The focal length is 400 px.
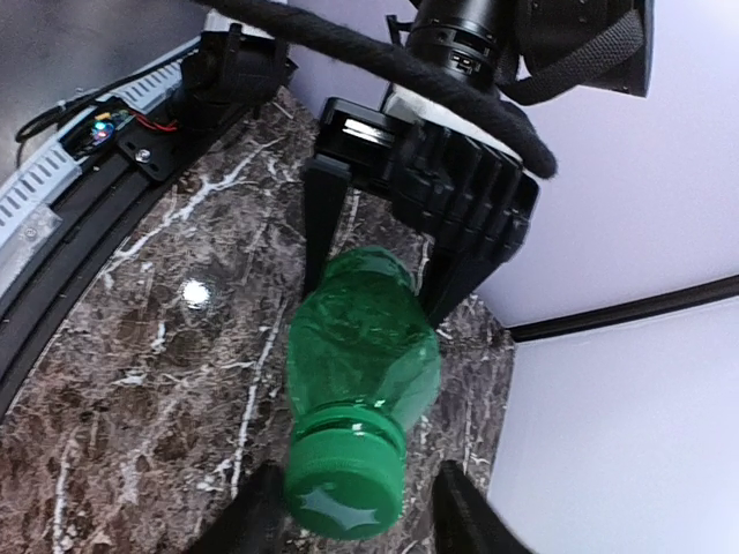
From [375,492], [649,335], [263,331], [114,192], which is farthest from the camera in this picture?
[649,335]

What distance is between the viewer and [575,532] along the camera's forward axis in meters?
0.497

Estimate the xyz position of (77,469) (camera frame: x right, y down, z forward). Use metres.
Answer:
(-0.241, 0.164, 0.253)

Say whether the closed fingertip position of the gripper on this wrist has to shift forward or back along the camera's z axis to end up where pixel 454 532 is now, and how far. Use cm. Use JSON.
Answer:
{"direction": "back", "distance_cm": 2.1}

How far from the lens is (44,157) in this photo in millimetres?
282

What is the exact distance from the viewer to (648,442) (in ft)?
1.666

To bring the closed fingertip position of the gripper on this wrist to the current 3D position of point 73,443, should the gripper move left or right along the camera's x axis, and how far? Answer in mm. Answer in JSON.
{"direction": "left", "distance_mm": 245}

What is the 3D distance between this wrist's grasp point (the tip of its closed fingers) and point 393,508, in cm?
1.2

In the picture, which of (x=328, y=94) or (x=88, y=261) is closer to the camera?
(x=88, y=261)

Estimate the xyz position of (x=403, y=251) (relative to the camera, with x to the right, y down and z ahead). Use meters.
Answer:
(0.070, -0.042, 0.615)

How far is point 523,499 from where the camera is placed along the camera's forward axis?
0.605 meters

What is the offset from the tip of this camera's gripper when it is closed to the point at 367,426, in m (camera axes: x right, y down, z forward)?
(0.002, -0.015, 0.001)

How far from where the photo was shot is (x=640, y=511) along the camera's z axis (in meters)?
0.443

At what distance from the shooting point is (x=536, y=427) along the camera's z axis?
690 millimetres

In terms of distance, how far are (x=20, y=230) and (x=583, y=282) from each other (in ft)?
2.782

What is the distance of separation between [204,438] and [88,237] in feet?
0.725

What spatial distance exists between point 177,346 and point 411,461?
14.26 inches

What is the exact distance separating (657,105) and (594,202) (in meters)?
0.194

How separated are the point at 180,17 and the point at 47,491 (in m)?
0.565

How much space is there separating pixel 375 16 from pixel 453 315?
1.611 ft

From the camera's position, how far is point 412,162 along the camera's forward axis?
0.085 metres

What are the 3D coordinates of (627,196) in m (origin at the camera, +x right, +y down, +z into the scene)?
(0.417, -0.126, 0.509)

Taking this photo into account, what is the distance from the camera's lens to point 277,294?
1.450 ft

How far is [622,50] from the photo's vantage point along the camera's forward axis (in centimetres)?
10.9

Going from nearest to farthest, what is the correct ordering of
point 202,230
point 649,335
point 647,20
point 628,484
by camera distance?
point 647,20, point 202,230, point 628,484, point 649,335

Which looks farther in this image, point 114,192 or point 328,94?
point 328,94

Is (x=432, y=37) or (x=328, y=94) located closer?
(x=432, y=37)
